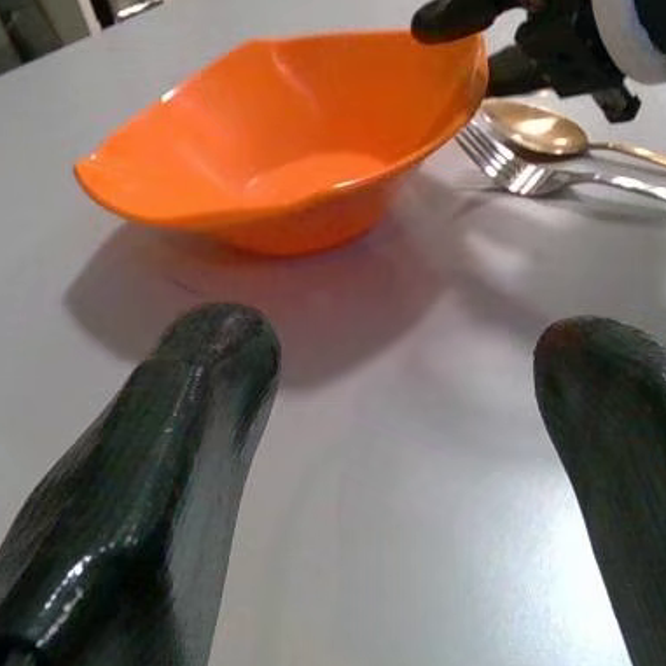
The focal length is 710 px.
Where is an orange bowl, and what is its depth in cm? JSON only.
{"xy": [280, 152], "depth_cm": 39.0}
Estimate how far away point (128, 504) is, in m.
0.059
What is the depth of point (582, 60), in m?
0.253
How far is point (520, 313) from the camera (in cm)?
26.8
